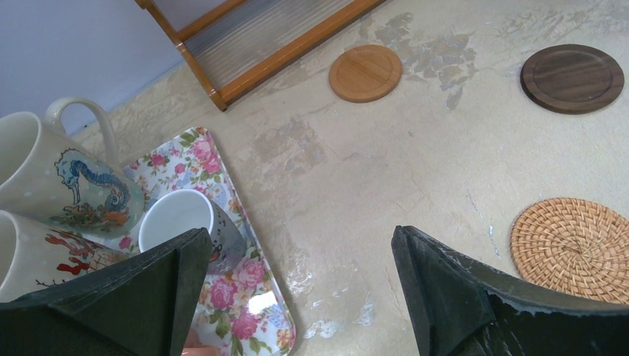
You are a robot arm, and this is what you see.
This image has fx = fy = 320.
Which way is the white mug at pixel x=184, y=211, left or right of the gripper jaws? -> left
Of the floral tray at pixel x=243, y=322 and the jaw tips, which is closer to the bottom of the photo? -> the floral tray at pixel x=243, y=322
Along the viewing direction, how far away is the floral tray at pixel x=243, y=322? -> 30.1 cm
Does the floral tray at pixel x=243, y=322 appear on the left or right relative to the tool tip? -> left
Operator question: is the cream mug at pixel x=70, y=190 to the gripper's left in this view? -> yes
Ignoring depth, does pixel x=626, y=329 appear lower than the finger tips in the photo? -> yes
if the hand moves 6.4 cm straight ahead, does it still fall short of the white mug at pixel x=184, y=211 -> yes
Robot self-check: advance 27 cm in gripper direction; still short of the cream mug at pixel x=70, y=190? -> no
